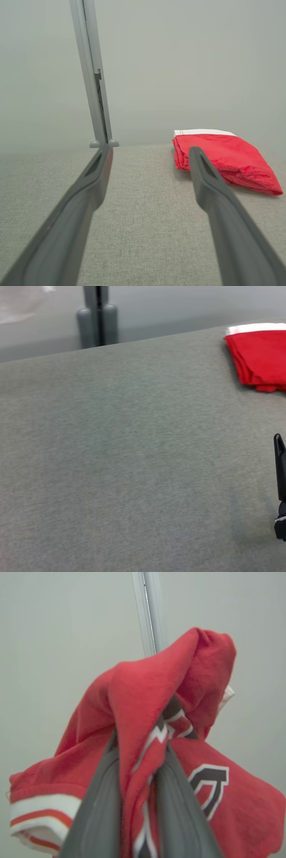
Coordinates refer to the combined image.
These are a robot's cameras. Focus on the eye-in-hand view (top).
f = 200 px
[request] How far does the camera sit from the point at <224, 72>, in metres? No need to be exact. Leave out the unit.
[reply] 0.61
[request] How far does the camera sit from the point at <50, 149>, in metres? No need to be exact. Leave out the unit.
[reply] 0.75
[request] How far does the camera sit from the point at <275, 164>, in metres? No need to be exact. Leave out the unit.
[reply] 0.35
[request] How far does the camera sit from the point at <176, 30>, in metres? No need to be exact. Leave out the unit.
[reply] 0.56
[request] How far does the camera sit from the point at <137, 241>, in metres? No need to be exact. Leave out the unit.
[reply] 0.22
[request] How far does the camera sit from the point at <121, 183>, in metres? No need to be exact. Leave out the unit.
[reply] 0.32
